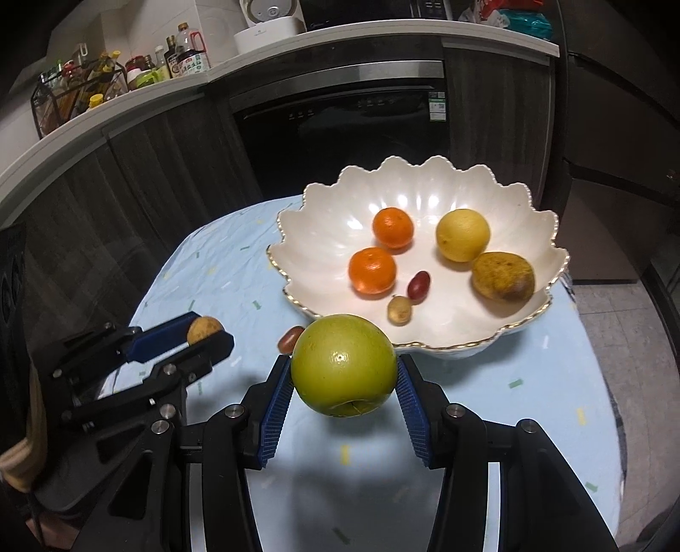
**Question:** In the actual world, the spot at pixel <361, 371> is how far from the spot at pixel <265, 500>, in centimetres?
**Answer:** roughly 15.0 centimetres

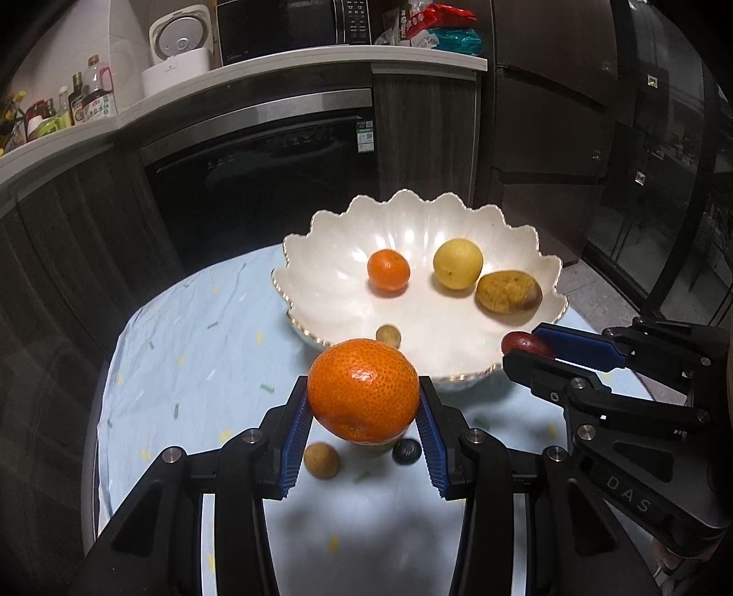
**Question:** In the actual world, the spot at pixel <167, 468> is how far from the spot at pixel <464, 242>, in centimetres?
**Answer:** roughly 29.7 centimetres

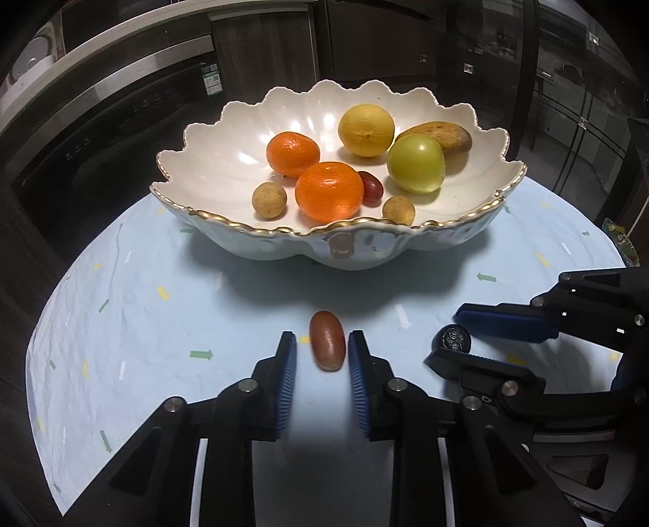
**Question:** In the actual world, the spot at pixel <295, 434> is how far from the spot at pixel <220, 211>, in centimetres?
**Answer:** roughly 15.0 centimetres

